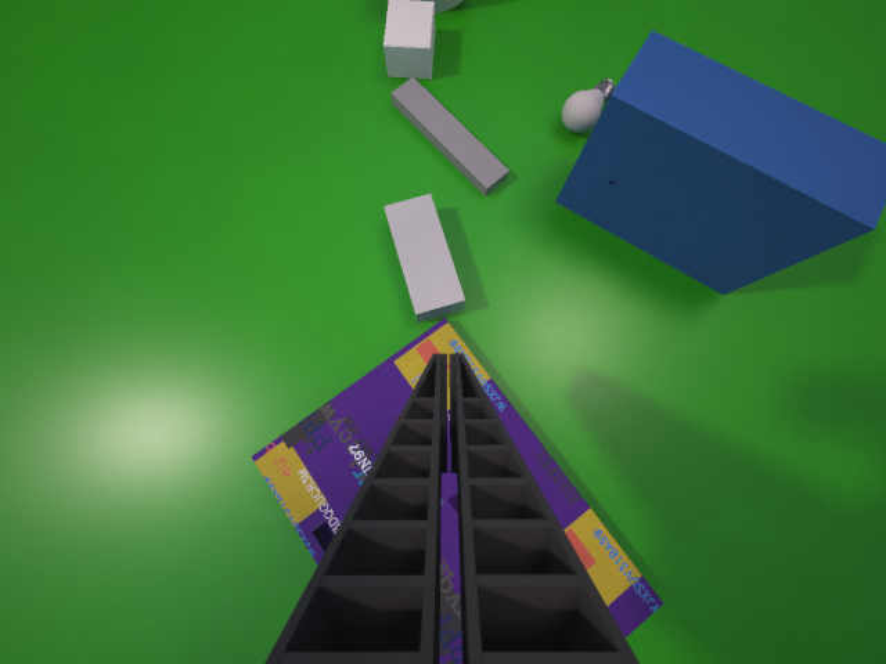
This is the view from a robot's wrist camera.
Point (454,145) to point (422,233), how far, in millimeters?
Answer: 67
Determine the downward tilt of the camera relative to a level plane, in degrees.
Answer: 78
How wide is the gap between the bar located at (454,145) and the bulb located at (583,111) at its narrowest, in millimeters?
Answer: 50
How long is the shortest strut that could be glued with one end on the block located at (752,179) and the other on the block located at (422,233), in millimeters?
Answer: 76
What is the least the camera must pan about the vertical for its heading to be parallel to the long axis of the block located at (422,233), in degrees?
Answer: 17
